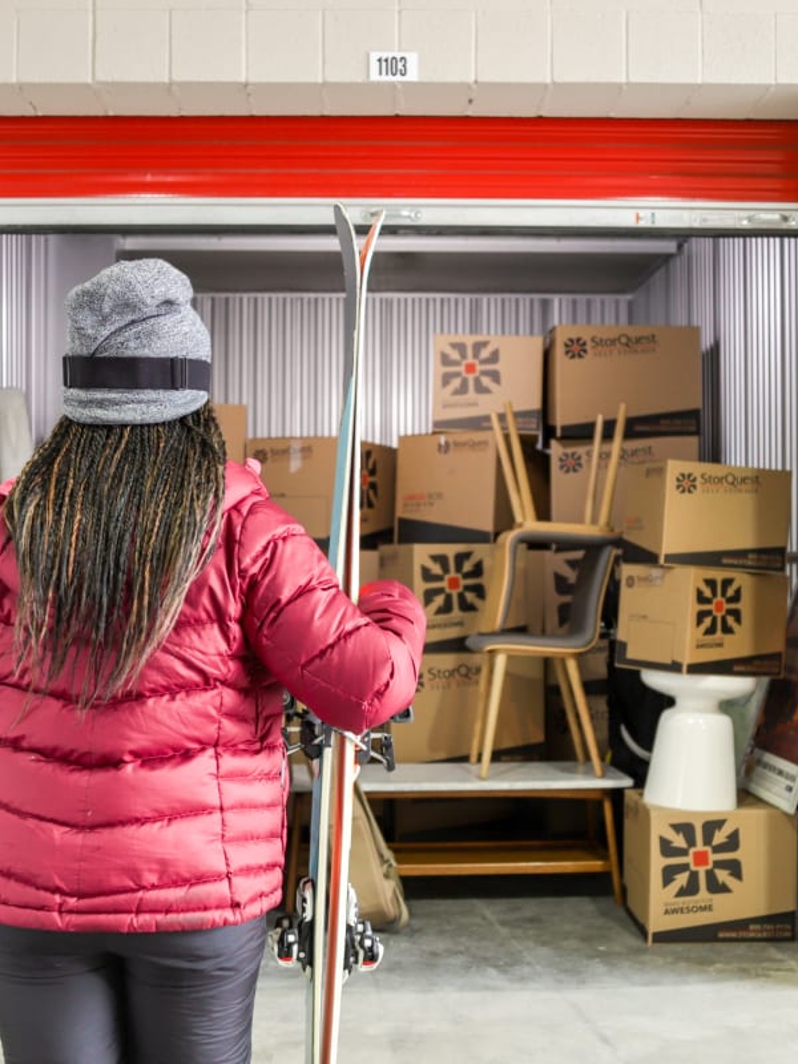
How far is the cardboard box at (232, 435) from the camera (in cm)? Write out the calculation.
Edges: (229, 403), (239, 463)
True size ≈ 24.2 cm
Size in pixels = sqrt((239 - 229)^2 + (463 - 403)^2) = 61 px
Focal length ≈ 1170 px
Depth = focal length * true size / size in pixels = 1170 * 24.2 / 61 = 464.2 cm
